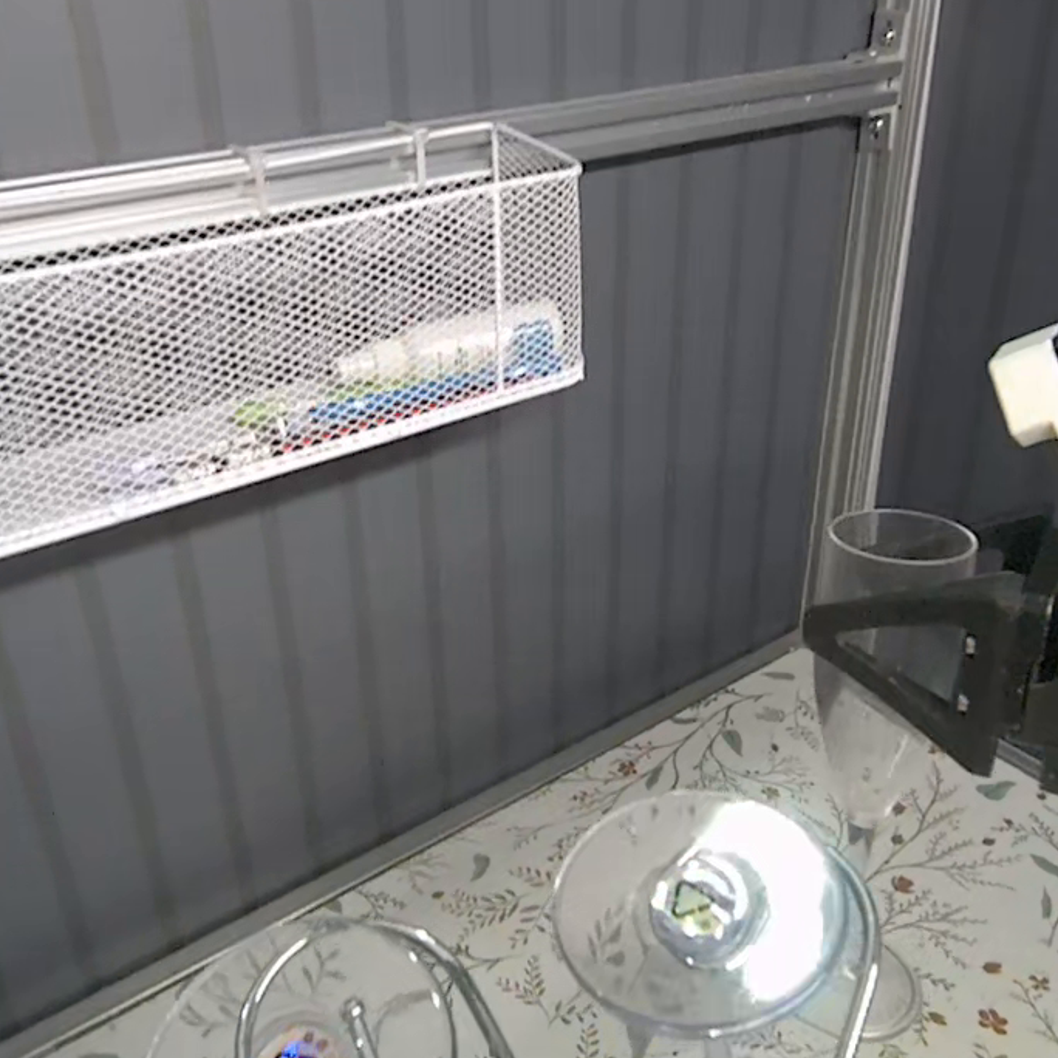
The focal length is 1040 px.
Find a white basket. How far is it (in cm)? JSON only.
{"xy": [13, 372], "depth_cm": 41.3}
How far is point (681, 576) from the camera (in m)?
0.890
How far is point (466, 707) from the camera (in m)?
0.807
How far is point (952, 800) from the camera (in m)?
0.775
